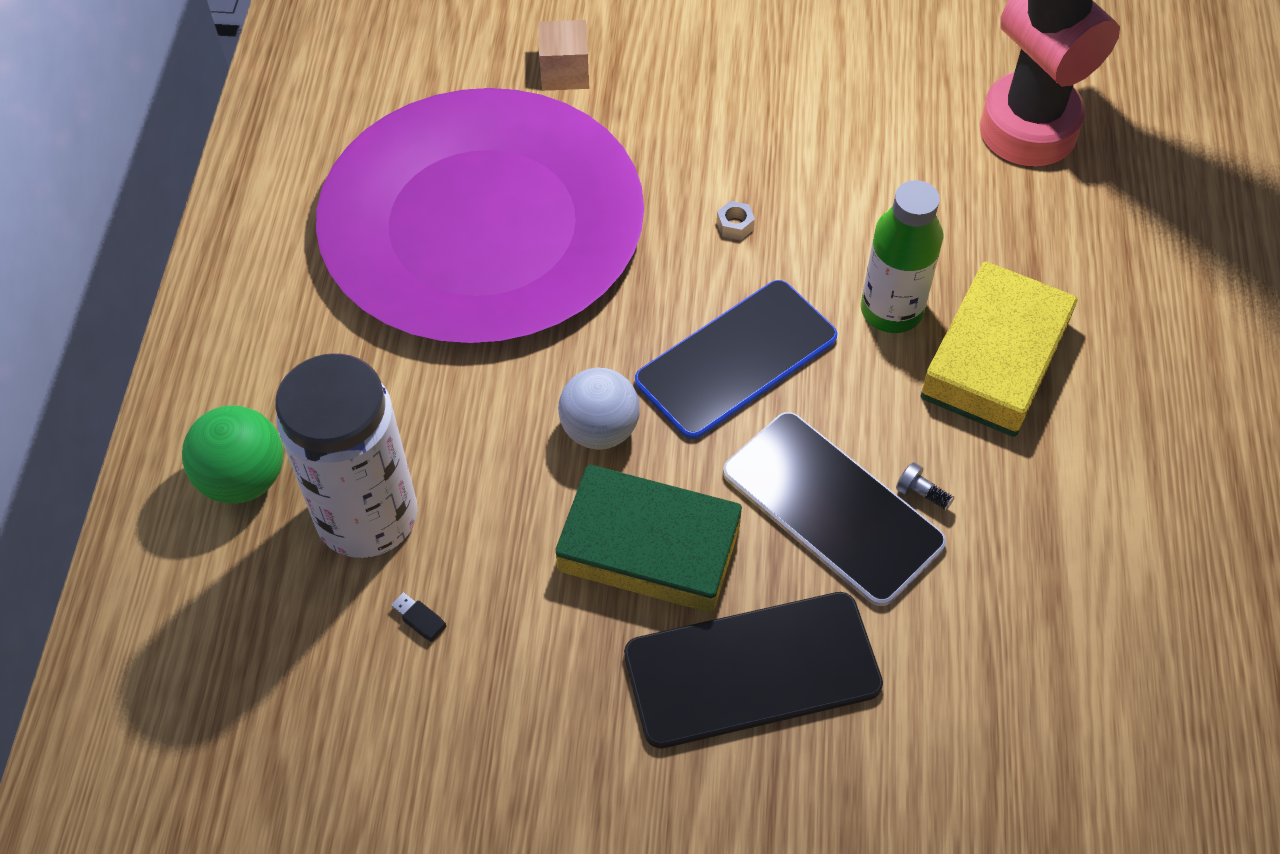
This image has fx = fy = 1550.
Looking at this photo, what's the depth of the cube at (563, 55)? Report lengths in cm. 124.0 centimetres.
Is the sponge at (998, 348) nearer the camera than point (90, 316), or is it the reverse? The sponge at (998, 348).
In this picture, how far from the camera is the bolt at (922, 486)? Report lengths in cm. 105.6 centimetres.
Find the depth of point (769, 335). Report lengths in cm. 113.2 centimetres.
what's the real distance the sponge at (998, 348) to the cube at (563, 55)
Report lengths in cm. 42.3 centimetres.
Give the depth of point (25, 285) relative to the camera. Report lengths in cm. 130.4 centimetres.
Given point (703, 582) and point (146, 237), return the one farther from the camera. Point (146, 237).
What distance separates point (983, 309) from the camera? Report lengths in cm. 111.2 centimetres.
